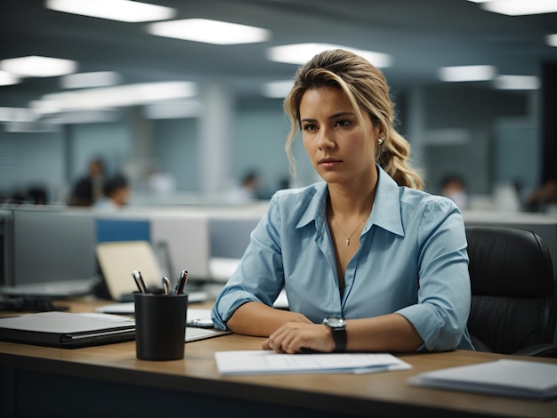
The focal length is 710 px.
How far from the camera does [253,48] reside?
31.9ft

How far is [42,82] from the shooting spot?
38.7 ft

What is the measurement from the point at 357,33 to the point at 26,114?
6.30m

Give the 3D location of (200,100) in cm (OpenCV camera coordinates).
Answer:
(-142, -199, 1302)

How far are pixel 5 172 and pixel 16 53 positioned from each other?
19.8ft

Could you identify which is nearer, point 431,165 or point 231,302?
point 231,302

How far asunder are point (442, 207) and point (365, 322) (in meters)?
0.41

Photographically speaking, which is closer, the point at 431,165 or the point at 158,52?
the point at 158,52

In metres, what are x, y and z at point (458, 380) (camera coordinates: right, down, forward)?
(0.27, 0.26, 1.08)

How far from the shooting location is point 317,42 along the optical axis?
29.8 ft

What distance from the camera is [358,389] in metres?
1.08

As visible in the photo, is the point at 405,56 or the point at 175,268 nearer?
the point at 175,268

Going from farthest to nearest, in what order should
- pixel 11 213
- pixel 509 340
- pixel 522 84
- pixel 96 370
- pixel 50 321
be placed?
1. pixel 522 84
2. pixel 11 213
3. pixel 509 340
4. pixel 50 321
5. pixel 96 370

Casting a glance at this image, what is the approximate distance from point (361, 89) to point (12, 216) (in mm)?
1367

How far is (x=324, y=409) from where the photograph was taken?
41.6 inches

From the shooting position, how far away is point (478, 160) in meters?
13.9

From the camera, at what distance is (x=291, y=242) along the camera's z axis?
1.76m

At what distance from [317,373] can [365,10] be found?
690cm

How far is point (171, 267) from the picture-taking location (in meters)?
2.83

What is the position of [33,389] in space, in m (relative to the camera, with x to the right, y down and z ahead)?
(-0.51, 0.37, 1.48)

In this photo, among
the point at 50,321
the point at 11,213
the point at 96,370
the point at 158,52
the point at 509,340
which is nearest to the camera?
the point at 96,370

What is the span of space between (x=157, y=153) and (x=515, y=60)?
29.9 ft

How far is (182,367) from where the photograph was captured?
125cm
